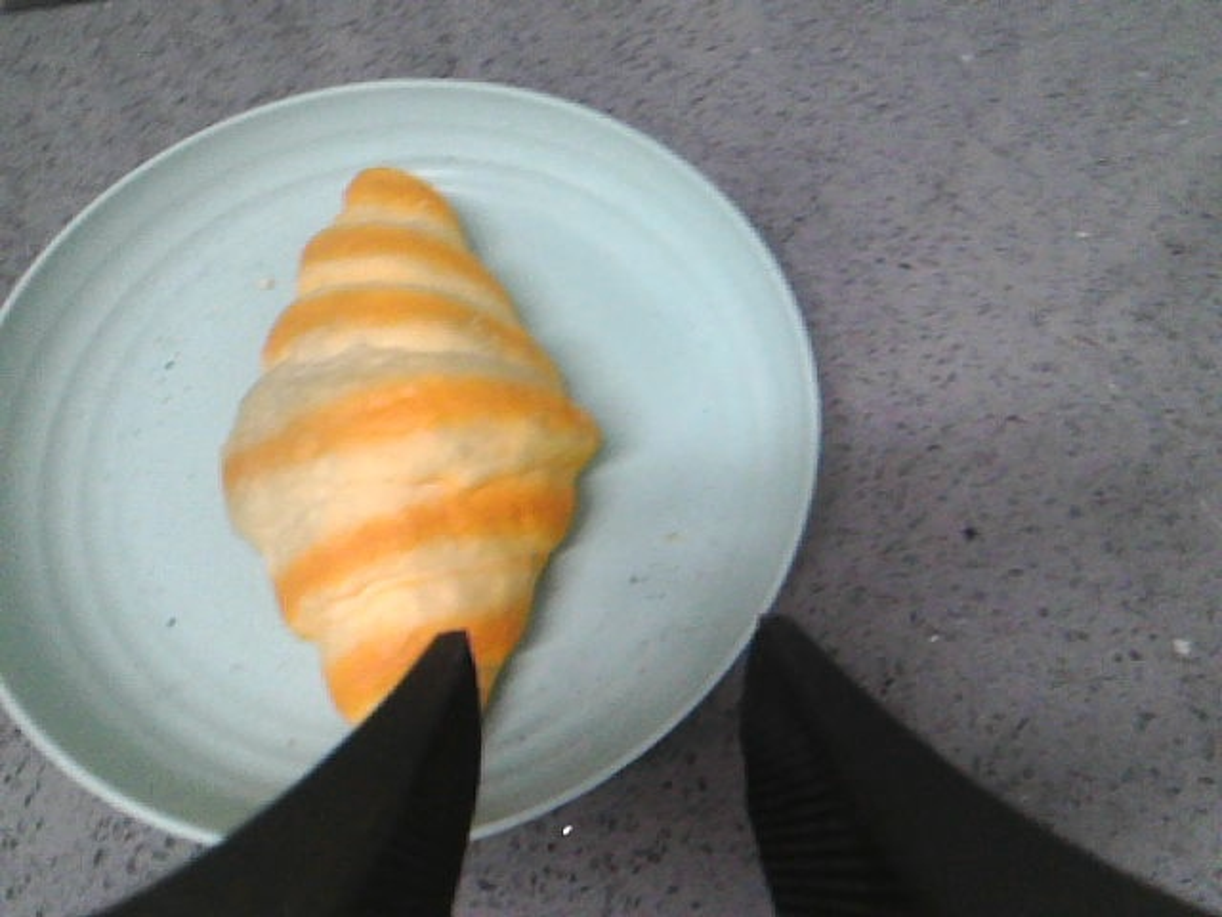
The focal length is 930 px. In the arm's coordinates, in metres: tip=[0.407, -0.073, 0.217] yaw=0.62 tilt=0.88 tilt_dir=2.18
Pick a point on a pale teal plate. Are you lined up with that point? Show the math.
Pale teal plate: pixel (667, 287)
Going straight down, the gripper lands at: (624, 821)
Gap right in the image ≈ 0.016 m
Gap up in the image ≈ 0.138 m
Image right, in the arm's axes = (cos(yaw), sin(yaw)) = (cos(0.62), sin(0.62)) = (0.814, 0.581)
Image up, in the arm's axes = (-sin(yaw), cos(yaw)) = (-0.581, 0.814)
Move = gap right * image right + gap up * image up = 0.016 * (0.814, 0.581) + 0.138 * (-0.581, 0.814) = (-0.067, 0.122) m
New position = tip + move = (0.407, -0.073) + (-0.067, 0.122) = (0.340, 0.049) m
Length of the move = sqrt((-0.067)^2 + 0.122^2) = 0.139 m
Lined up (within 0.02 m)? 0.139 >= 0.02, so no
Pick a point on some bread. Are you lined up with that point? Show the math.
Bread: pixel (405, 478)
Going straight down, the gripper lands at: (624, 821)
Gap right in the image ≈ -0.044 m
Gap up in the image ≈ 0.061 m
Image right, in the arm's axes = (cos(yaw), sin(yaw)) = (cos(0.62), sin(0.62)) = (0.814, 0.581)
Image up, in the arm's axes = (-sin(yaw), cos(yaw)) = (-0.581, 0.814)
Move = gap right * image right + gap up * image up = -0.044 * (0.814, 0.581) + 0.061 * (-0.581, 0.814) = (-0.071, 0.024) m
New position = tip + move = (0.407, -0.073) + (-0.071, 0.024) = (0.336, -0.049) m
Length of the move = sqrt((-0.071)^2 + 0.024^2) = 0.075 m
Lined up (within 0.02 m)? 0.075 >= 0.02, so no
